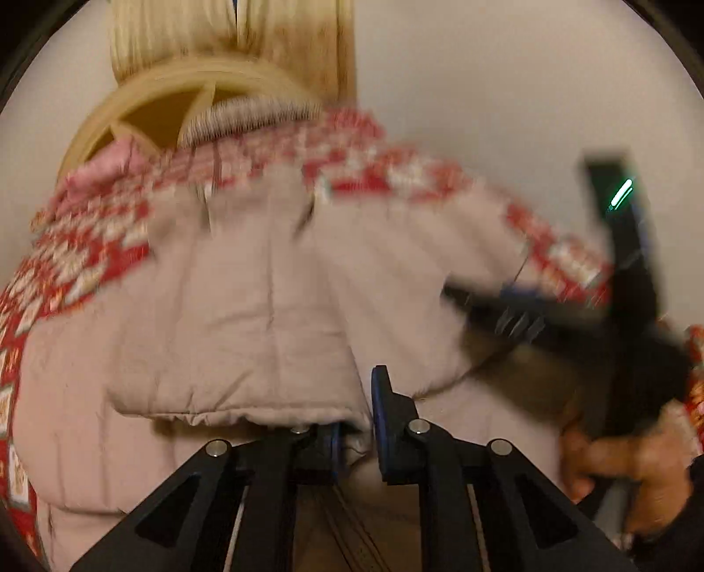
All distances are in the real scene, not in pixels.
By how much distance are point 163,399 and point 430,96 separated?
189.3cm

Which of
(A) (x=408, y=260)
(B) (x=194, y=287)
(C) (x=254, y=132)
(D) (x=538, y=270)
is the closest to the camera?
(B) (x=194, y=287)

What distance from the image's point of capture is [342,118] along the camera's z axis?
1268 mm

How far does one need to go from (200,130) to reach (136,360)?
1.19 metres

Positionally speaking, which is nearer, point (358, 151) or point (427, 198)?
point (427, 198)

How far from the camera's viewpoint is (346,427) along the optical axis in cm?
10.1

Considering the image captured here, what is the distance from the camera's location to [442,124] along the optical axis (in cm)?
135.0

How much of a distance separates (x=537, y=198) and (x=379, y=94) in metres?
1.19

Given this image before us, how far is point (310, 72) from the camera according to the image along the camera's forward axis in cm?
112.0

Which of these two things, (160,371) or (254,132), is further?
(254,132)

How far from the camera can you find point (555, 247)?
300 mm

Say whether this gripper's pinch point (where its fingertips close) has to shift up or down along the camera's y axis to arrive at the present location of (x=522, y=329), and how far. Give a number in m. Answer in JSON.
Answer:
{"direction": "up", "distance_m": 0.022}

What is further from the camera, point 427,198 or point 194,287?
point 427,198

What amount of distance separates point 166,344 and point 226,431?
0.06 metres

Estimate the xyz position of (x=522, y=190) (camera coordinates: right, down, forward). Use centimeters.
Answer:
(84.1, -55.9, 108.0)

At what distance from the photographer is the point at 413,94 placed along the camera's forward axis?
1.42 metres

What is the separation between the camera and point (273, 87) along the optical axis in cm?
108.5

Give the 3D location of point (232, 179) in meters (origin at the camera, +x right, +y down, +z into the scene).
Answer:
(-0.248, -0.248, 0.466)

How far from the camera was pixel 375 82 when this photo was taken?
1.32 metres

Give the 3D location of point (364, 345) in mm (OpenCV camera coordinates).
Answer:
(5, 23, 143)

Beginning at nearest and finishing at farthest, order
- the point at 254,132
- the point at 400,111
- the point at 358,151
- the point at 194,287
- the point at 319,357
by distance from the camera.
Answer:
the point at 319,357
the point at 194,287
the point at 358,151
the point at 254,132
the point at 400,111

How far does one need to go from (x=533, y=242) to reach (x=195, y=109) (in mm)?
1594

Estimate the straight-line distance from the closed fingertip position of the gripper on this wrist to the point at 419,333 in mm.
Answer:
46

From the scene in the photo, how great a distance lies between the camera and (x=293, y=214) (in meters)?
0.23

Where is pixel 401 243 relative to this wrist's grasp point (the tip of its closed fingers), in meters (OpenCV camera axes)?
(0.039, -0.083, 0.089)

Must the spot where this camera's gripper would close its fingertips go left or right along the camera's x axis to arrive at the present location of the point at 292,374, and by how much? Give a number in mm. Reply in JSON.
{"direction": "left", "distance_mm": 27}

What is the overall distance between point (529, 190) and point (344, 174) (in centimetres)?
109.3
